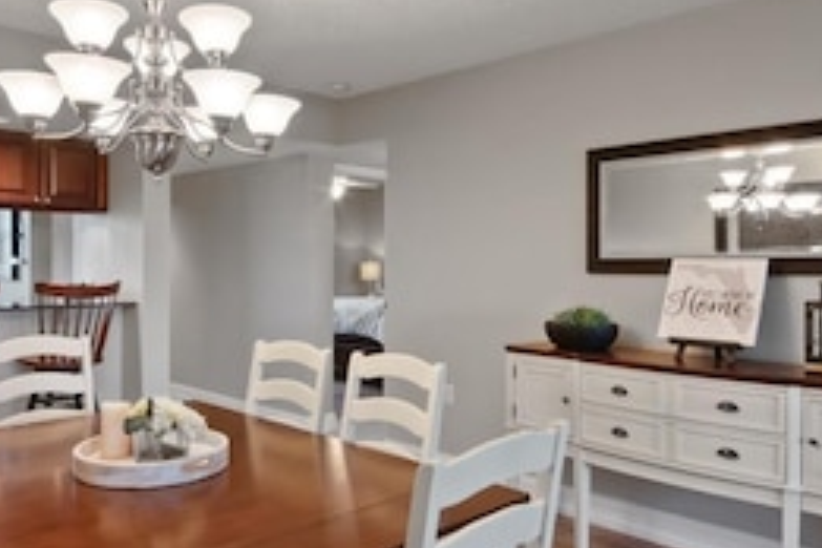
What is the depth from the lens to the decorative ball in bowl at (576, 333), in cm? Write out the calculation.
Opposite edges: (543, 330), (619, 330)
Real size across the line of sight: about 31.6 cm
Size in pixels = 619 - 543 = 76 px
Focal length: about 750 px
Distance from the camera = focal length * real size / size in pixels = 750 * 31.6 / 76 = 311.8 cm
